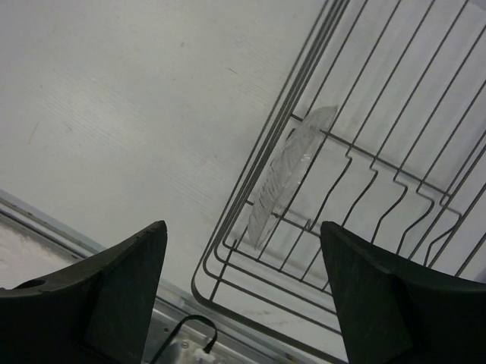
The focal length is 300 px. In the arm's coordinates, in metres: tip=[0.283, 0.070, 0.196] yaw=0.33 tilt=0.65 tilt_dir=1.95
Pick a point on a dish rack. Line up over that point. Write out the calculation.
Dish rack: pixel (396, 174)
Spot straight below the gripper: (250, 169)
Gap right in the image ≈ 0.169 m
Gap up in the image ≈ -0.005 m
Image right, in the arm's axes = (cos(yaw), sin(yaw)) = (cos(0.33), sin(0.33)) = (0.946, 0.324)
Image up, in the arm's axes = (-sin(yaw), cos(yaw)) = (-0.324, 0.946)
Move = gap right × image right + gap up × image up = 0.169 × (0.946, 0.324) + (-0.005) × (-0.324, 0.946) = (0.161, 0.050) m
Target = tip + move = (0.283, 0.070) + (0.161, 0.050) = (0.444, 0.120) m
Distance to move = √(0.161² + 0.050²) = 0.169 m
Lined up before the move (within 0.02 m)? 0.169 ≥ 0.02, so no
